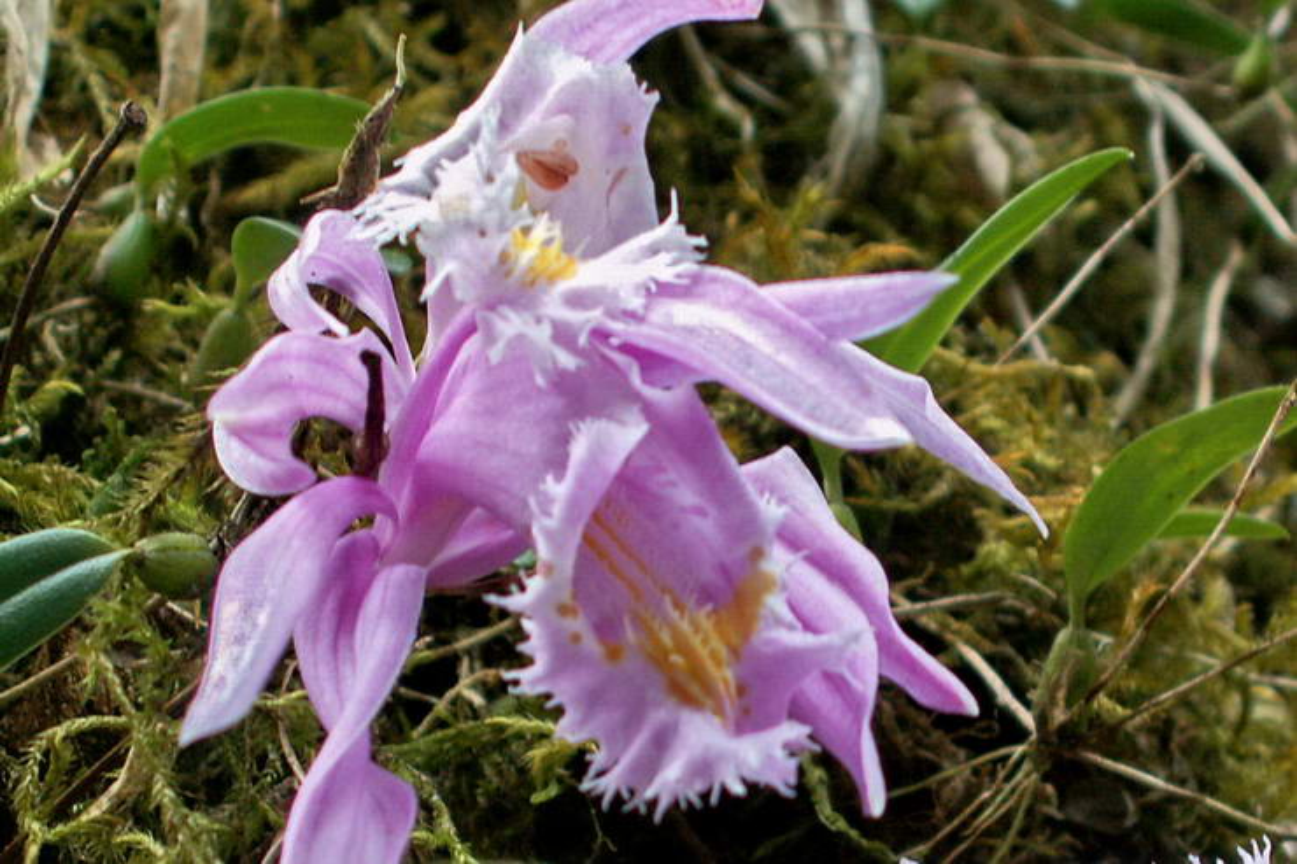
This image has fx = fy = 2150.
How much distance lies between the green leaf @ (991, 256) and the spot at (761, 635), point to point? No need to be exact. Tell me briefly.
Estimated: 3 in.
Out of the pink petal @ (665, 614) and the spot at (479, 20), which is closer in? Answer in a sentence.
I'd say the pink petal @ (665, 614).
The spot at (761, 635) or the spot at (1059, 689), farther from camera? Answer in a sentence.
I'd go with the spot at (1059, 689).
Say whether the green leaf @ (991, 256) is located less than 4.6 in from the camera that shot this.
no
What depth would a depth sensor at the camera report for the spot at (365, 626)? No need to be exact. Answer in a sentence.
The spot at (365, 626) sits about 8 in away.
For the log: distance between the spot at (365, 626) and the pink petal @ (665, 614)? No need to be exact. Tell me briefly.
~1 in
